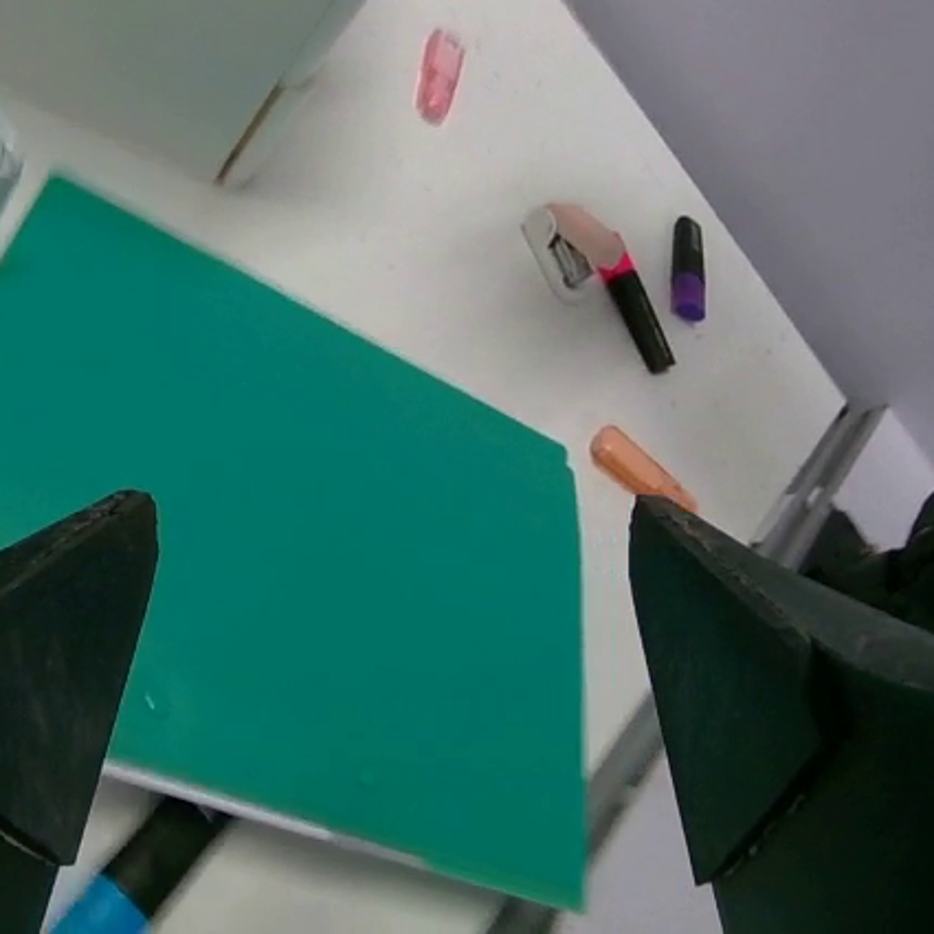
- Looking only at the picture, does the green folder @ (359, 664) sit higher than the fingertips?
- no
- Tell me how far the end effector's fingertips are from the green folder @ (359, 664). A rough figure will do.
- 9 in
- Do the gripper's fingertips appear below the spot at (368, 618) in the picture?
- no
